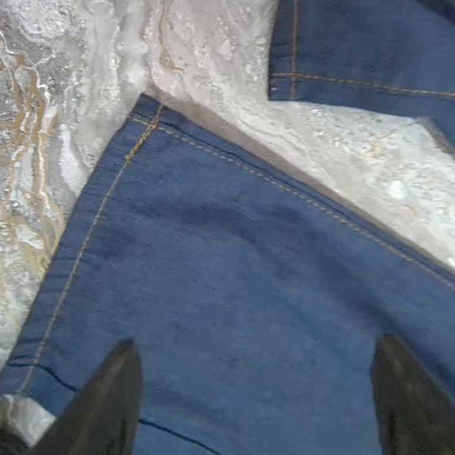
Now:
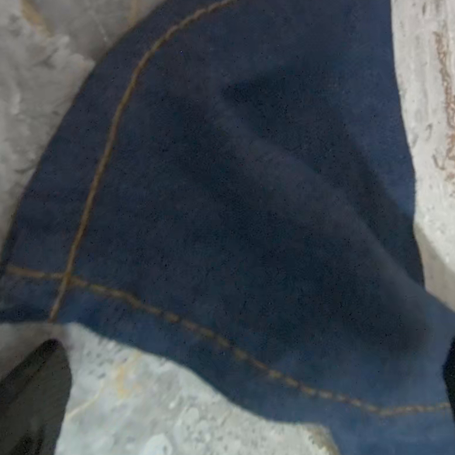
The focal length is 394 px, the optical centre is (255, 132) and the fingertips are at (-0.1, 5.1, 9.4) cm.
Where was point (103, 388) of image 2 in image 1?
[365, 153]
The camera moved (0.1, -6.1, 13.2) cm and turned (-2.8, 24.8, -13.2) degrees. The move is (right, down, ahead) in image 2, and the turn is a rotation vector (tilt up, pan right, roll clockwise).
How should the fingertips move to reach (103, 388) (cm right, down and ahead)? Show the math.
Same point in image 1: (365, 153)
Lens distortion: small
With the camera's turn undone = (365, 153) rotated by (2.8, -24.8, 13.2) degrees = (187, 138)
Parallax in y = 138 - 388 = -250 px
Pixels from centre = 138 - 132 = 6 px
Depth = (focal length * move down - pixels from centre * move ahead) / parallax = (394 * (-6.1) - 6 * 13.2) / (-250) = (-2403.4 - 79.2) / (-250) = -2482.6 / (-250) = 9.9 cm
Right of the camera: about -3.8 cm
Down from the camera: about 6.0 cm
Offset = (right, down, depth) - fingertips = (-3.8, 6.0, 9.9) - (-0.1, 5.1, 9.4) = (-3.7, 0.9, 0.5) cm
Is that point where the fingertips would close? maybe
